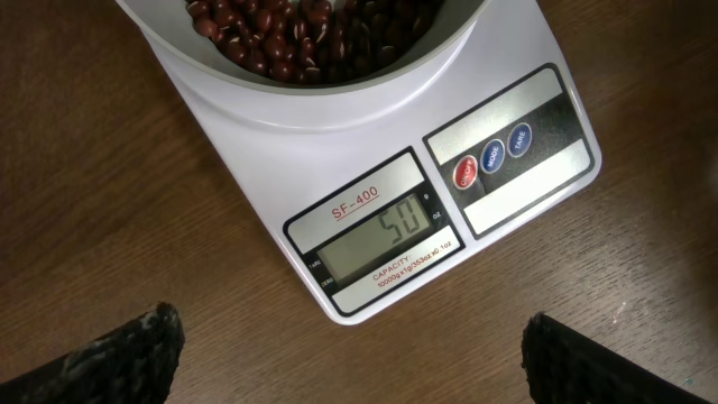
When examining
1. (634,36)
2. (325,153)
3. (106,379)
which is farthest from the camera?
(634,36)

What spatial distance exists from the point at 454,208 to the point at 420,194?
0.02m

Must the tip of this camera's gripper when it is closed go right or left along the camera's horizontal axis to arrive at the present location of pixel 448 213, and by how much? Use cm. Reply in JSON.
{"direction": "right", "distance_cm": 4.2}

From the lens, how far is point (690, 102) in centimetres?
18.9

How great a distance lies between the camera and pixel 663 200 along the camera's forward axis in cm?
19.4

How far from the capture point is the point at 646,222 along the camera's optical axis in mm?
194

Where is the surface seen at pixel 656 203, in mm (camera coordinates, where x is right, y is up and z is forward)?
(160, 0, 194)

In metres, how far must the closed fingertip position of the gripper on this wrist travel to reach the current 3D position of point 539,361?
0.05

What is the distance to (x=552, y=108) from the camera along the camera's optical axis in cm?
16.5

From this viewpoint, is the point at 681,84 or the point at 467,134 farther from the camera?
the point at 681,84

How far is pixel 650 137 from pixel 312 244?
184mm

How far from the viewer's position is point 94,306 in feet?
0.60

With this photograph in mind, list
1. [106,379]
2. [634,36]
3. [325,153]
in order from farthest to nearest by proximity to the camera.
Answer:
[634,36] → [325,153] → [106,379]

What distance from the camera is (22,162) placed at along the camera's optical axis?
17.6cm

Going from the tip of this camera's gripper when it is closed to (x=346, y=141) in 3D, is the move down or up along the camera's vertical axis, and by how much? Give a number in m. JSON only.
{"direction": "up", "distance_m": 0.060}

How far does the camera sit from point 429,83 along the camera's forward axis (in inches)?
6.06

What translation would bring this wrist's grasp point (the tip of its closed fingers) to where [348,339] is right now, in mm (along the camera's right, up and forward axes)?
(-5, -39, 97)

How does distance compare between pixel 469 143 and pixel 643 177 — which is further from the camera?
pixel 643 177

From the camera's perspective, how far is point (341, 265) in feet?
0.55

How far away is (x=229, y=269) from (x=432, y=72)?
136mm

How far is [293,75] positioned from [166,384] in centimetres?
11.0

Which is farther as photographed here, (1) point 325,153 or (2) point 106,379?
(1) point 325,153

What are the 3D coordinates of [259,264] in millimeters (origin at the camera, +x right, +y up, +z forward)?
(-51, -31, 186)

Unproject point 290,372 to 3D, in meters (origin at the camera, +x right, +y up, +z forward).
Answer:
(-0.037, -0.090, 0.193)

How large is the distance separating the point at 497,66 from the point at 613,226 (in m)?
0.11

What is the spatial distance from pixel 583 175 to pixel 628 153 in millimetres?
40

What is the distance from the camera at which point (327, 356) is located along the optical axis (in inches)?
7.60
